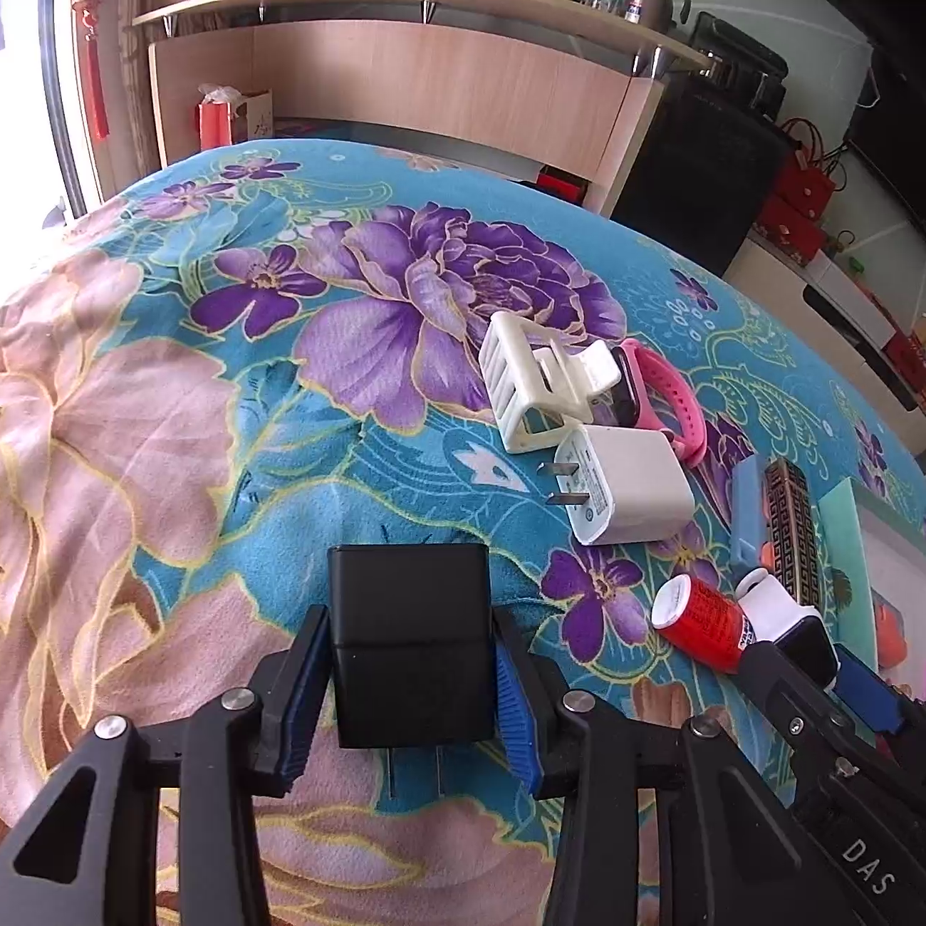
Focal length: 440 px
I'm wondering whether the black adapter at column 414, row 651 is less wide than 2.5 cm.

no

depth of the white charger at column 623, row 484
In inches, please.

around 5.2 in

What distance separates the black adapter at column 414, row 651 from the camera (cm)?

around 9.7 cm

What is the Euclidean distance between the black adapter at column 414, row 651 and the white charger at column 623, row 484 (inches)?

around 3.5 in

